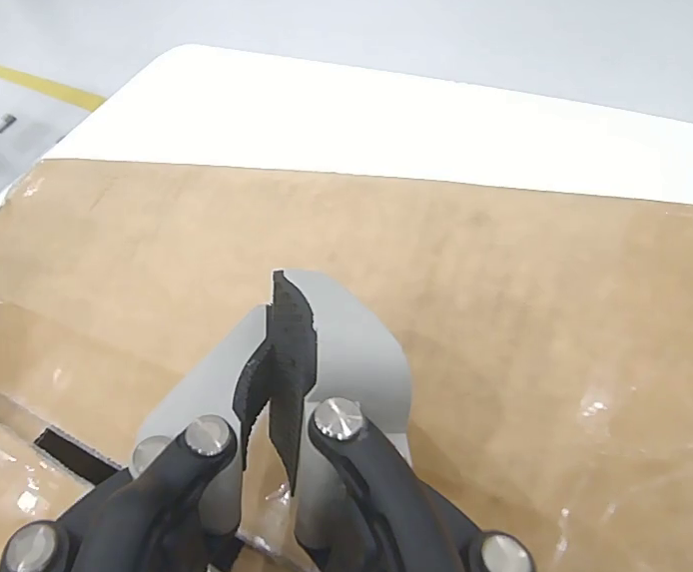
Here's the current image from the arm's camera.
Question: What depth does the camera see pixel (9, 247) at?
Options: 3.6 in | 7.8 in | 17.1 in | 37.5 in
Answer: 7.8 in

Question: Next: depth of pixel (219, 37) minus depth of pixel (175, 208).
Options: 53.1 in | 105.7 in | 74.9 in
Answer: 74.9 in

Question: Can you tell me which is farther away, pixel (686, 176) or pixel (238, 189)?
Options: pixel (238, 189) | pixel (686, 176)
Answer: pixel (686, 176)

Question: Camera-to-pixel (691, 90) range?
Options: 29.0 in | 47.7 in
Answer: 47.7 in

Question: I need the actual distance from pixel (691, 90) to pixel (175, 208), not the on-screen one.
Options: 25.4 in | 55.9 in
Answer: 55.9 in

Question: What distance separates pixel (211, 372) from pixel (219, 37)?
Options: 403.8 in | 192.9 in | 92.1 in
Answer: 92.1 in

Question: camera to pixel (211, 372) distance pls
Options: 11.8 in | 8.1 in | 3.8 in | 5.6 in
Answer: 3.8 in

